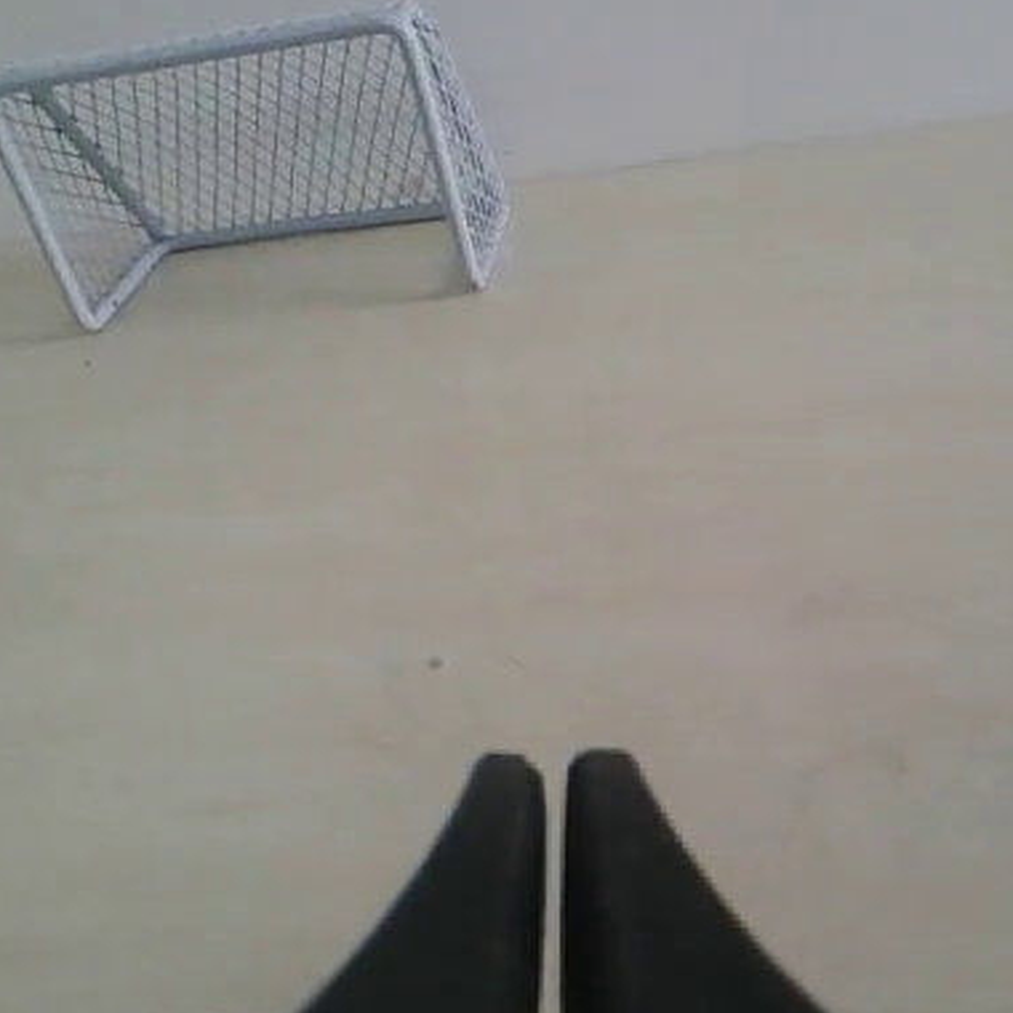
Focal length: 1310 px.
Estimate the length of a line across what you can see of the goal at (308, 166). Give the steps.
Actual span ≈ 21.9 cm
Endpoints: (26, 213), (484, 138)
Span in the image = √((484 − 26)² + (213 − 138)²) = 464 px
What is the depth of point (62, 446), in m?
0.56
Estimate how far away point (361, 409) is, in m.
0.54
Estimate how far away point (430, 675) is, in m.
0.40
